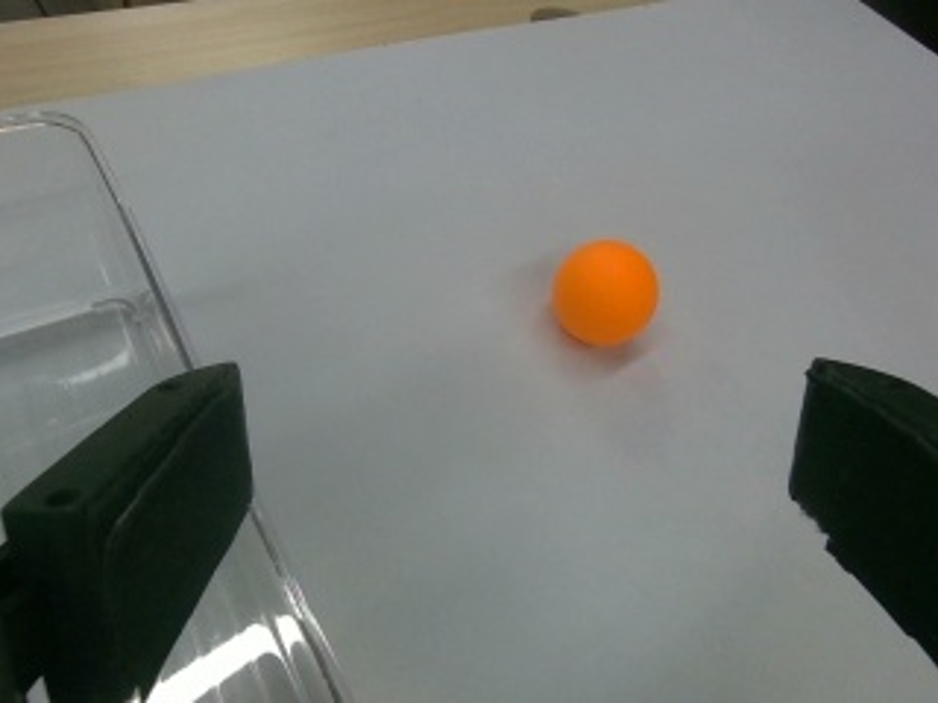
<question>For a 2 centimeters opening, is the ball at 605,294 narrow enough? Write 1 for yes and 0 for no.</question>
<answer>0</answer>
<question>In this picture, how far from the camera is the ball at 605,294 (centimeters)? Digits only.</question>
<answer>23.0</answer>
